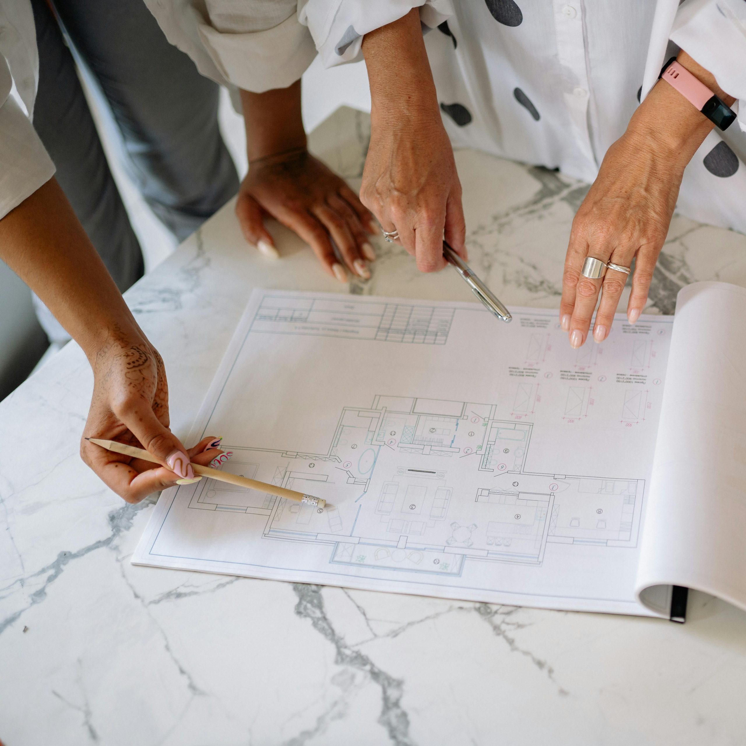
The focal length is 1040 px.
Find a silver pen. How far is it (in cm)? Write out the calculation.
Location: (477, 285)
Endpoints: (443, 242), (509, 321)
Apparent size = sqrt((509 - 443)^2 + (321 - 242)^2) = 103 px
Real size: about 8.4 cm
Depth = focal length * real size / apparent size = 1040 * 8.4 / 103 = 84.8 cm
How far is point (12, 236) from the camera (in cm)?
83.9
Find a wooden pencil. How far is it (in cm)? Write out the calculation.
Location: (213, 473)
Endpoints: (86, 438), (325, 503)
Apparent size = sqrt((325 - 86)^2 + (503 - 438)^2) = 248 px
Real size: about 18.5 cm
Depth = focal length * real size / apparent size = 1040 * 18.5 / 248 = 77.6 cm
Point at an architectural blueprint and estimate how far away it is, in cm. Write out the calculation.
Location: (424, 454)
Endpoints: (188, 439), (651, 454)
Apparent size = sqrt((651 - 188)^2 + (454 - 439)^2) = 463 px
Real size: about 35.2 cm
Depth = focal length * real size / apparent size = 1040 * 35.2 / 463 = 79.1 cm
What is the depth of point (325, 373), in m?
0.865
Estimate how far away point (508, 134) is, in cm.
100.1
